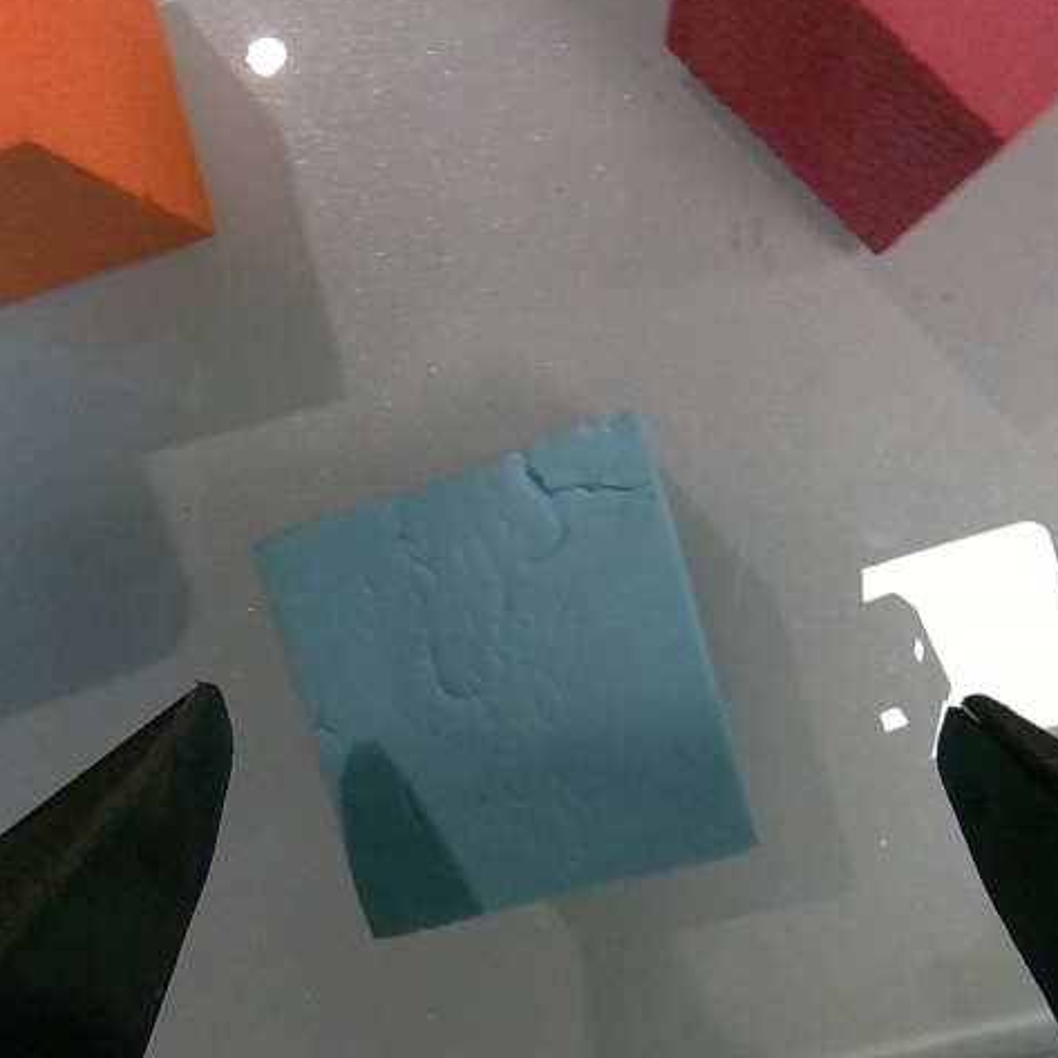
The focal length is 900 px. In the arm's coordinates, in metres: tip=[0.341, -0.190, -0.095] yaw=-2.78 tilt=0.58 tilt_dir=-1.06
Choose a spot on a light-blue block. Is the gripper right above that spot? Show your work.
Light-blue block: pixel (502, 654)
Going straight down, the gripper lands at: (574, 698)
Error right in the image ≈ -0.010 m
Error up in the image ≈ 0.006 m
Image right, in the arm's axes = (cos(yaw), sin(yaw)) = (cos(-2.78), sin(-2.78)) = (-0.935, -0.354)
Image up, in the arm's axes = (-sin(yaw), cos(yaw)) = (0.354, -0.935)
Move = error right × image right + error up × image up = -0.010 × (-0.935, -0.354) + 0.006 × (0.354, -0.935) = (0.011, -0.002) m
Goal = tip + move = (0.341, -0.190) + (0.011, -0.002) = (0.352, -0.192) m
Distance to move = √(0.011² + (-0.002)²) = 0.011 m
Lined up (within 0.02 m)? 0.011 < 0.02, so yes
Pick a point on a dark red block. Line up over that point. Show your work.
Dark red block: pixel (902, 72)
Going straight down, the gripper lands at: (574, 698)
Error right in the image ≈ 0.043 m
Error up in the image ≈ 0.086 m
Image right, in the arm's axes = (cos(yaw), sin(yaw)) = (cos(-2.78), sin(-2.78)) = (-0.935, -0.354)
Image up, in the arm's axes = (-sin(yaw), cos(yaw)) = (0.354, -0.935)
Move = error right × image right + error up × image up = 0.043 × (-0.935, -0.354) + 0.086 × (0.354, -0.935) = (-0.010, -0.096) m
Goal = tip + move = (0.341, -0.190) + (-0.010, -0.096) = (0.331, -0.286) m
Distance to move = √((-0.010)² + (-0.096)²) = 0.097 m
Lined up already (within 0.02 m)? 0.097 ≥ 0.02, so no
